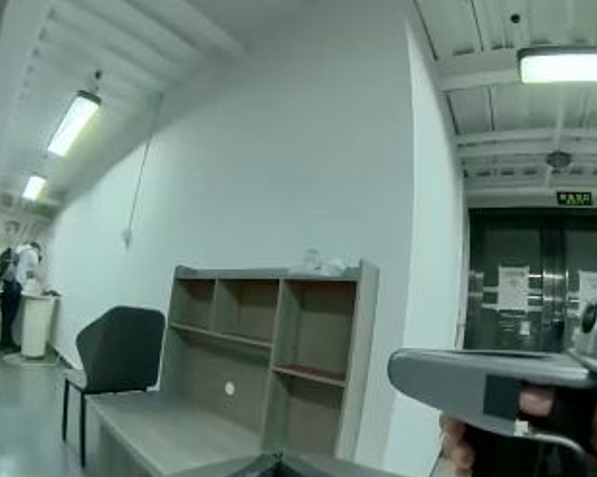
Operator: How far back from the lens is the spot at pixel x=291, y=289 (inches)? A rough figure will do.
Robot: 36 in or so.
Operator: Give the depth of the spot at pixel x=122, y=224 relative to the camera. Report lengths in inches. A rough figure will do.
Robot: That's 83 in.
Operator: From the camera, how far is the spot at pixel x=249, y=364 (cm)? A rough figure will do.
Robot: I'd say 101 cm.
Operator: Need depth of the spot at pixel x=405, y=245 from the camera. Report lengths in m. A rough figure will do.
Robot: Roughly 0.83 m from the viewpoint.
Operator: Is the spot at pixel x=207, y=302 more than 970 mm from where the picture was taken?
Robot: Yes.
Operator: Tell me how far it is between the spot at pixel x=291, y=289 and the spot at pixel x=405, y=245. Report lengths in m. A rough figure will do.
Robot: Around 0.37 m.
